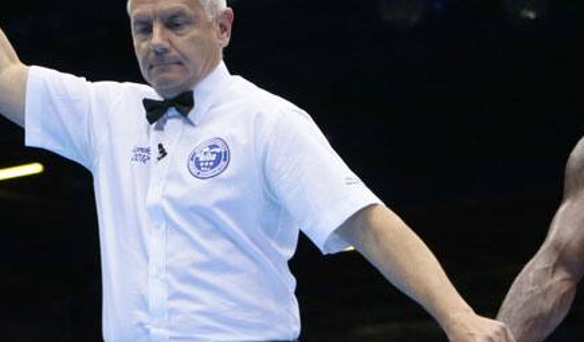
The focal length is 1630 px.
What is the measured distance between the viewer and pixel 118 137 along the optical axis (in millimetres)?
2912

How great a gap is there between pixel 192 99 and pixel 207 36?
0.39ft

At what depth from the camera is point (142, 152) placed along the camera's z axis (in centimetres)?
286

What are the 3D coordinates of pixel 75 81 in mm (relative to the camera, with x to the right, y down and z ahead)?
(-403, -168, 3033)

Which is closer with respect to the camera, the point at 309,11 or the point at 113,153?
the point at 113,153

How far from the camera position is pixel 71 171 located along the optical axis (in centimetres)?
1532

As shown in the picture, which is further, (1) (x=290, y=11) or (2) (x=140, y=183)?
(1) (x=290, y=11)

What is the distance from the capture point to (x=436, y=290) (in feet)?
8.59

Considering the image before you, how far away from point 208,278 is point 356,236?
0.26 metres

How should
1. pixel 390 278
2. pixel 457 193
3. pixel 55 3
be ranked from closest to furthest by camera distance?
pixel 390 278
pixel 55 3
pixel 457 193

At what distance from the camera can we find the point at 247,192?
2.79m

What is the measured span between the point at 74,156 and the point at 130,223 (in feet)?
0.85

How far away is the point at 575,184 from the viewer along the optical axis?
3080 millimetres

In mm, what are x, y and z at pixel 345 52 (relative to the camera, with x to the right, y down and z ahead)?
(345, -761, 10563)

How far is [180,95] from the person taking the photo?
285cm

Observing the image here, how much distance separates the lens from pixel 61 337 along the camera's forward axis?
1921 cm

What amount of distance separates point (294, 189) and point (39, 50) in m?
7.97

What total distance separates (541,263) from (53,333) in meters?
16.8

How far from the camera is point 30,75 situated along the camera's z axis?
3015 millimetres

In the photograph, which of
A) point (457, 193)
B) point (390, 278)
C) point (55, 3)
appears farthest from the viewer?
point (457, 193)

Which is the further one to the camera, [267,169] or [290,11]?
[290,11]

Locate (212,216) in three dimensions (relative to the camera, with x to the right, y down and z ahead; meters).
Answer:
(-0.13, 0.08, 2.76)

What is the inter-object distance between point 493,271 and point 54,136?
51.2 feet
